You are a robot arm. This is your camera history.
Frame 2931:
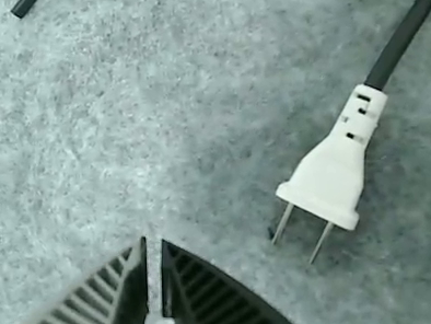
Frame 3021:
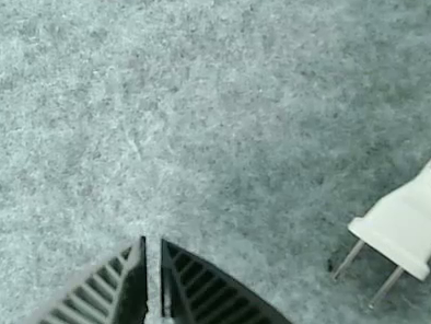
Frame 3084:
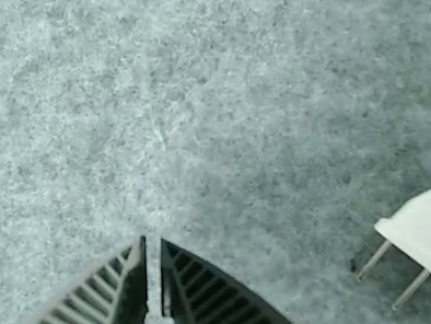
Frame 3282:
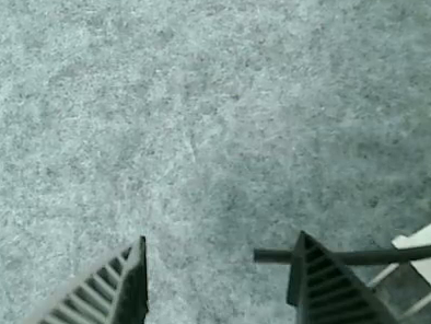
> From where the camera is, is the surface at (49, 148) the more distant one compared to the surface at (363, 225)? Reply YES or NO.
YES
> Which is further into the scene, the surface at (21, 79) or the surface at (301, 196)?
The surface at (21, 79) is more distant.
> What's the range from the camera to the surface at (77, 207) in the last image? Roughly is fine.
Somewhere near 161 mm.
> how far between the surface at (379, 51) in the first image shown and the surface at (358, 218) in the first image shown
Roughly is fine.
Around 46 mm, point to point.
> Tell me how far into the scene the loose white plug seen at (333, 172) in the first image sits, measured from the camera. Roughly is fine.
I'd estimate 130 mm.
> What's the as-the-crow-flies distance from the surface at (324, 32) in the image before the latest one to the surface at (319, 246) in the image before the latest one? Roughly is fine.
Just about 62 mm.
